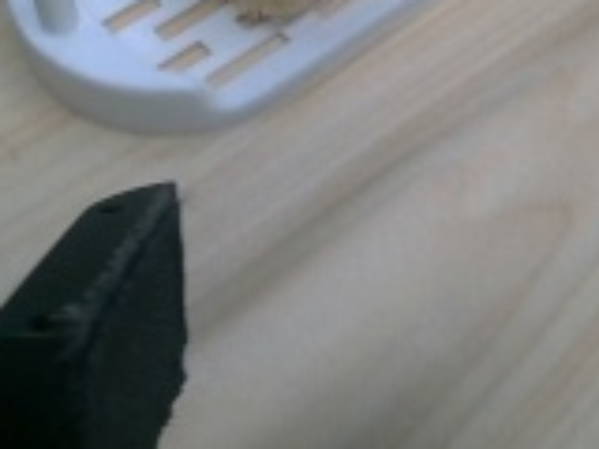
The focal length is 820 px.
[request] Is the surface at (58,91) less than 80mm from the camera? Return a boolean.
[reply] false
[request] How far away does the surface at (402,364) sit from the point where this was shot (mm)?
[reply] Roughly 150mm.
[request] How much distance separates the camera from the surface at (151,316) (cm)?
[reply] Roughly 8.8cm.
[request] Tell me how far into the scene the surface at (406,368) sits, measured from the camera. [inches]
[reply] I'd say 5.9in.
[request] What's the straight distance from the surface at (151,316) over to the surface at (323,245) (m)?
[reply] I get 0.076m.
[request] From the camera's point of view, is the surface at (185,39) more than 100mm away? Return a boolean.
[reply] true
